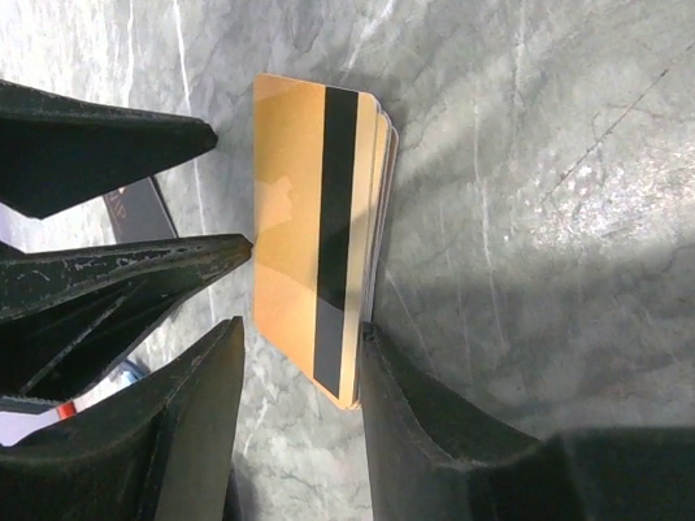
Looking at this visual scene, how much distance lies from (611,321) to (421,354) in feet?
0.17

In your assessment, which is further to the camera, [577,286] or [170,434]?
[577,286]

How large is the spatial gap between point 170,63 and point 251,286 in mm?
96

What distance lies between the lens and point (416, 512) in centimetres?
6.2

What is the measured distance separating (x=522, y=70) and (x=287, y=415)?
14.5cm

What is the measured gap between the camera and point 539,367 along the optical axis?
0.370ft

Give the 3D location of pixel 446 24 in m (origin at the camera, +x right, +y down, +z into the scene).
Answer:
(0.020, -0.047, 0.114)

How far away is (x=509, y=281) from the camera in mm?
114

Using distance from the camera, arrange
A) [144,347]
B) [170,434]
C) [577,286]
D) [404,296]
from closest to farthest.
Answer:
[170,434], [577,286], [404,296], [144,347]

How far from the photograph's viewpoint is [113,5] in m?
0.26

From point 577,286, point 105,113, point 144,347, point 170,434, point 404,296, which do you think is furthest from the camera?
point 144,347

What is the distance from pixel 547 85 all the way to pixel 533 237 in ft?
0.09

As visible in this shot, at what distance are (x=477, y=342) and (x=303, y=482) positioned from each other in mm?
112

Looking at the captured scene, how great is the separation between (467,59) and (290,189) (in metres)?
0.07

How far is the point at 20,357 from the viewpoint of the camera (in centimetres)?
15.6

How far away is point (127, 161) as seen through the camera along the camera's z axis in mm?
196

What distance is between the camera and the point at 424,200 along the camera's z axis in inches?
5.06

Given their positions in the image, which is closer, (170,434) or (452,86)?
(170,434)

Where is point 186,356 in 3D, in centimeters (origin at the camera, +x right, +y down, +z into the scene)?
(-3.3, 2.0, 11.3)

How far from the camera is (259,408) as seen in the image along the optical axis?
0.22 meters

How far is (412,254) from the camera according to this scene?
0.14 meters

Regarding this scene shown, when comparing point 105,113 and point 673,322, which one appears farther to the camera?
point 105,113

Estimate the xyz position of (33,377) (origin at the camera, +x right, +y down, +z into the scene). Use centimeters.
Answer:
(-9.2, 3.4, 16.0)
